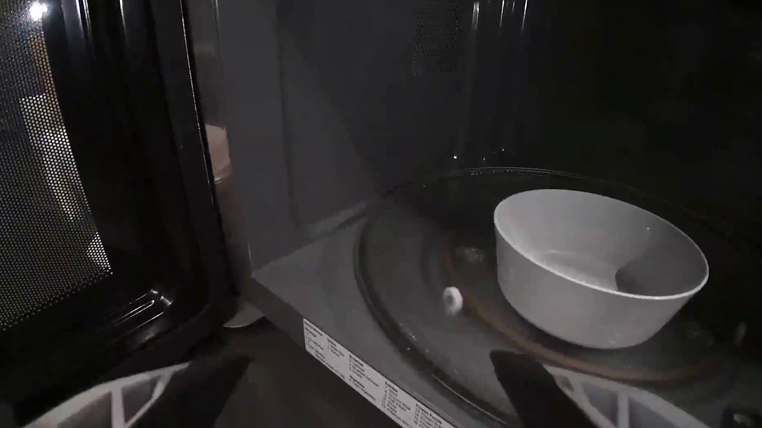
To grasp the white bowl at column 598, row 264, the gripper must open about 97 millimetres.
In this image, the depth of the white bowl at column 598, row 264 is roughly 261 millimetres.
